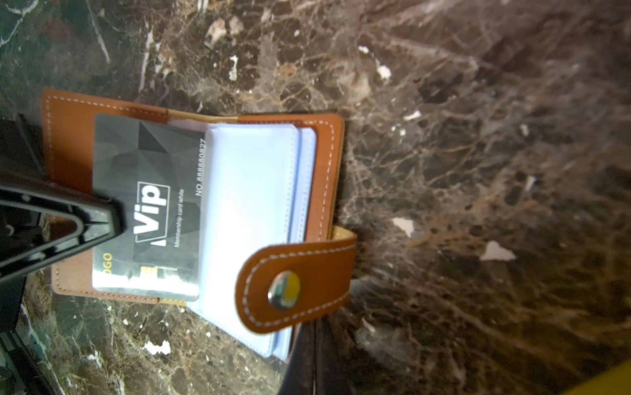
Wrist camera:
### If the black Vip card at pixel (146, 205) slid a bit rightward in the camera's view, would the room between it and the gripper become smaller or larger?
smaller

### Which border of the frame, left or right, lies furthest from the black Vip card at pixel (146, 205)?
right

